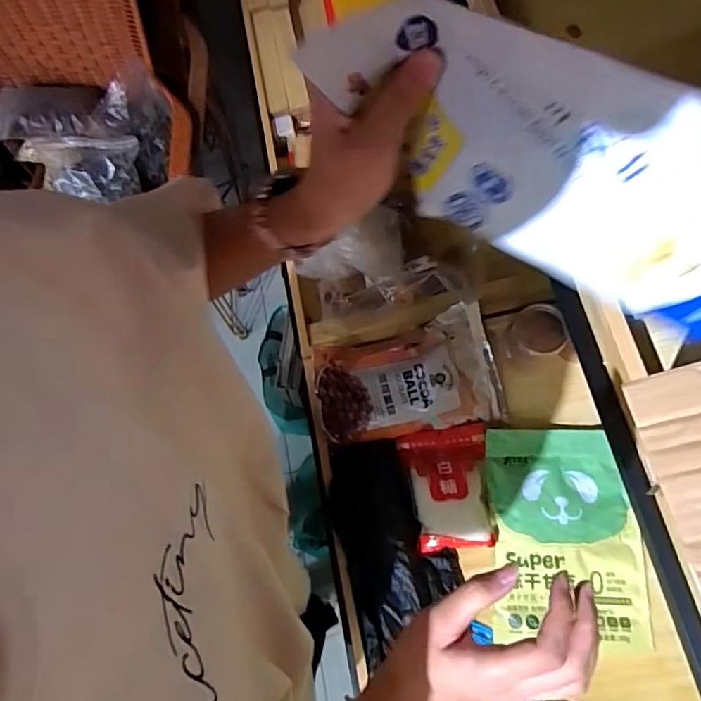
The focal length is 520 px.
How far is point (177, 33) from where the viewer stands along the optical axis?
1.236m

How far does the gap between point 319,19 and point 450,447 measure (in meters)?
1.155

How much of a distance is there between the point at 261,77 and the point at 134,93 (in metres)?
0.353

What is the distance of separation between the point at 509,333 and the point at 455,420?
170mm

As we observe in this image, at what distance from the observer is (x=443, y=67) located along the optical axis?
239 millimetres

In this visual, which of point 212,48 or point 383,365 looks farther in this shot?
point 212,48

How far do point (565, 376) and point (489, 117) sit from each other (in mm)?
747

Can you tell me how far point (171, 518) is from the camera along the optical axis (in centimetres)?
31.0

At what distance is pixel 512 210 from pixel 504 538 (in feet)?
2.272

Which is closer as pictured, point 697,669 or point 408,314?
point 697,669

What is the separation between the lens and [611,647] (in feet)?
2.564

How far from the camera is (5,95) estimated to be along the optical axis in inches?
44.08

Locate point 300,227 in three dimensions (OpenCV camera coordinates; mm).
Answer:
(-31, -75, 318)

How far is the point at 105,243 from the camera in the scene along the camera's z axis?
12.52 inches

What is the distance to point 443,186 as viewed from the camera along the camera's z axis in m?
0.281

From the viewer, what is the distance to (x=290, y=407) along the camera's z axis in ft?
4.501

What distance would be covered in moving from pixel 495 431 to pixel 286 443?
0.755 m

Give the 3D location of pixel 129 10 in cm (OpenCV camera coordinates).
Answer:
(-42.7, -65.5, 101.1)

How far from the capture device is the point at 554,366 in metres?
0.906

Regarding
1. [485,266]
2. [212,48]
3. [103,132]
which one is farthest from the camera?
[212,48]

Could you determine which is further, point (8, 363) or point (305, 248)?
point (305, 248)

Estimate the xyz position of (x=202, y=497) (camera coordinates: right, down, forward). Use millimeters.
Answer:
(-97, 97, 344)

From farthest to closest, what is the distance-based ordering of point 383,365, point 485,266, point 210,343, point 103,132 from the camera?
point 103,132
point 485,266
point 383,365
point 210,343
